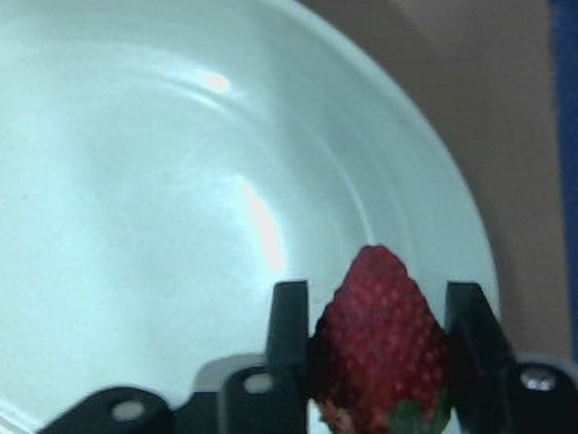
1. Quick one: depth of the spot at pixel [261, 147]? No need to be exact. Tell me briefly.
The spot at pixel [261, 147] appears at a camera distance of 0.19 m.
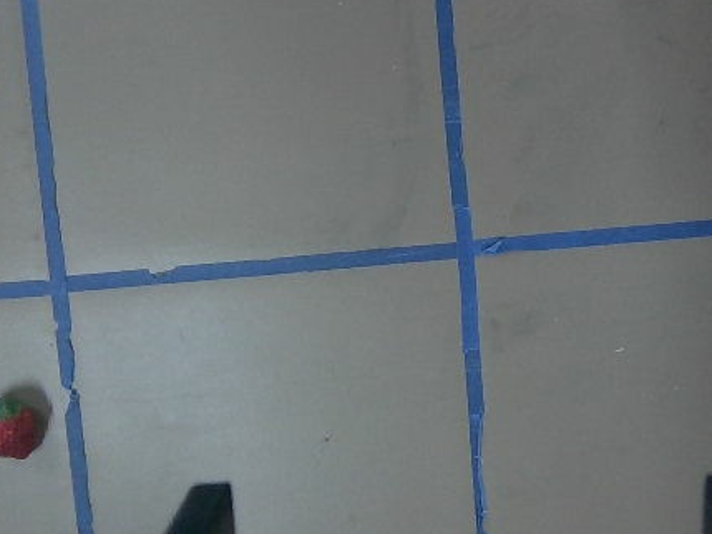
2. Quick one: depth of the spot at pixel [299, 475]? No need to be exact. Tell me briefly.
The spot at pixel [299, 475] appears at a camera distance of 0.48 m.
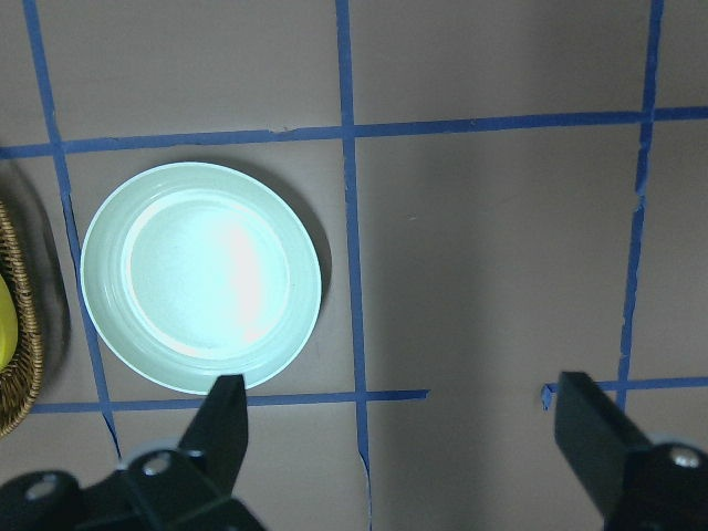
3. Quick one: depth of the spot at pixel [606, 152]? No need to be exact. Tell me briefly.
The spot at pixel [606, 152] appears at a camera distance of 0.42 m.
